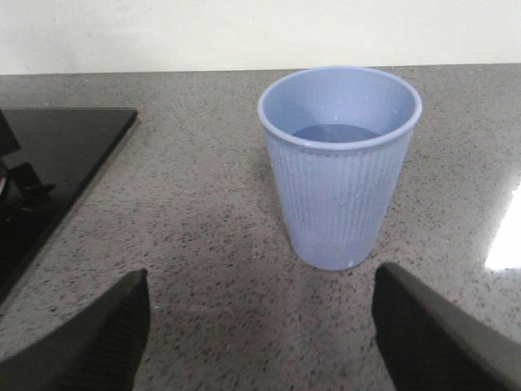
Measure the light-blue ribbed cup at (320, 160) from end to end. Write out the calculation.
Real size ~ 11.5 cm
Edges: (291, 244), (354, 67)
Apparent size = sqrt((354 - 291)**2 + (244 - 67)**2) = 188 px
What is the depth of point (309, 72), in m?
0.235
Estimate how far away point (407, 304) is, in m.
0.093
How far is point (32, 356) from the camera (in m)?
0.072
